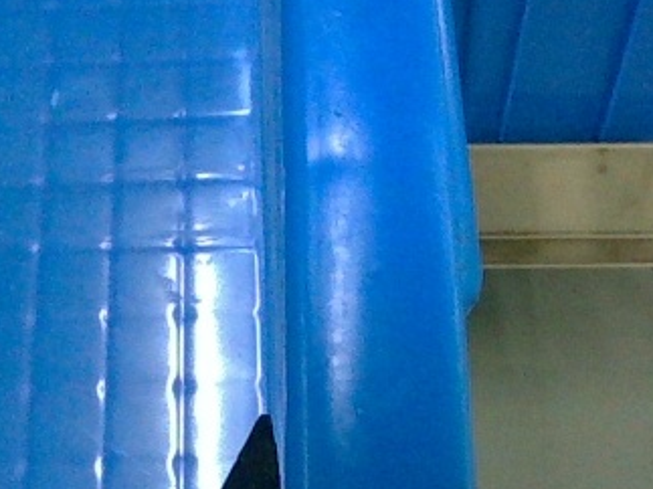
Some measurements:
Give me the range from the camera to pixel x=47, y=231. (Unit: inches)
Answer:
9.4 in
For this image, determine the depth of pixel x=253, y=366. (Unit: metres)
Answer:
0.227 m
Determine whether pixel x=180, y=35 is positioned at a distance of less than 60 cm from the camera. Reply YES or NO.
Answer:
YES
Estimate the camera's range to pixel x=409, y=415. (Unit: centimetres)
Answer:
7.0 cm
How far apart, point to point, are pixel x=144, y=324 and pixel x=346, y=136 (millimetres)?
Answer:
165 mm
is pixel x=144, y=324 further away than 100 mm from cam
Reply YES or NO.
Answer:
YES
